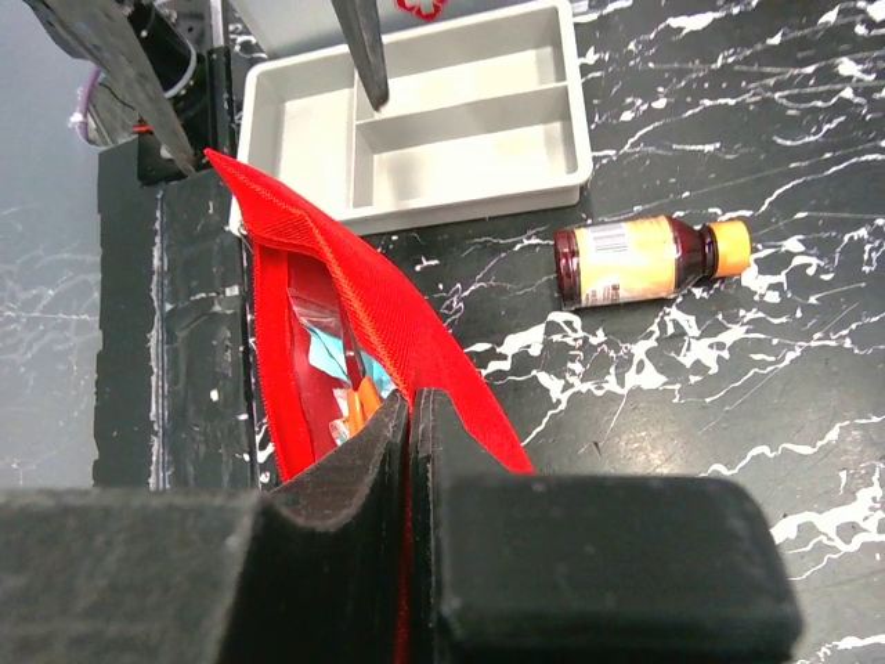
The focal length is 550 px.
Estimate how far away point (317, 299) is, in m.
0.199
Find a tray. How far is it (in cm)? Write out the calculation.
Pixel: (477, 137)
Edges: (240, 149), (582, 99)
Size in the image = √((582 − 240)² + (149 − 99)²) = 346 px
Physical size ≈ 23.4 cm
Distance = focal length × physical size ÷ size in the image = 550 × 23.4 ÷ 346 = 37.2 cm
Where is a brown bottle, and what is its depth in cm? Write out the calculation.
Pixel: (643, 259)
Edges: (558, 269), (750, 245)
Size in the image = √((750 − 558)² + (269 − 245)²) = 193 px
Physical size ≈ 9.8 cm
Distance = focal length × physical size ÷ size in the image = 550 × 9.8 ÷ 193 = 27.9 cm
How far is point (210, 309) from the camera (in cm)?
38.8
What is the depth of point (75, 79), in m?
0.505
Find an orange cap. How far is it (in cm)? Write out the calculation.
Pixel: (733, 235)
Edges: (728, 220), (734, 274)
Size in the image = √((734 − 728)² + (274 − 220)²) = 54 px
Physical size ≈ 2.8 cm
Distance = focal length × physical size ÷ size in the image = 550 × 2.8 ÷ 54 = 28.5 cm
